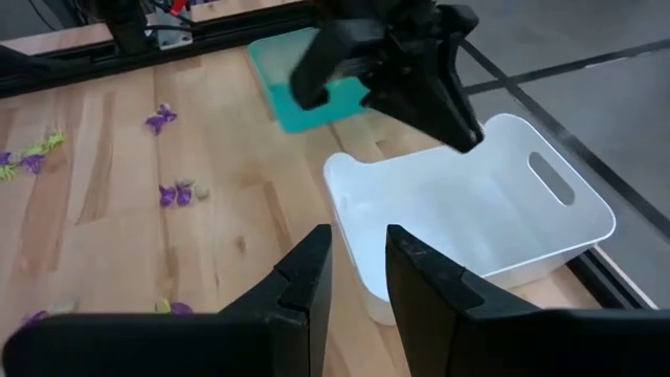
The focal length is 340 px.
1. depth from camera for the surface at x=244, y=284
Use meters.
The depth is 0.305 m.
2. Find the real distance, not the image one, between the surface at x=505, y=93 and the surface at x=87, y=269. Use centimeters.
Close to 187.0 cm.
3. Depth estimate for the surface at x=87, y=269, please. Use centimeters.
About 32.0 cm from the camera.
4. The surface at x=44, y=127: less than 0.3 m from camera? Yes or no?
No.
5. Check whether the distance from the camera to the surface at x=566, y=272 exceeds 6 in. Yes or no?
Yes.
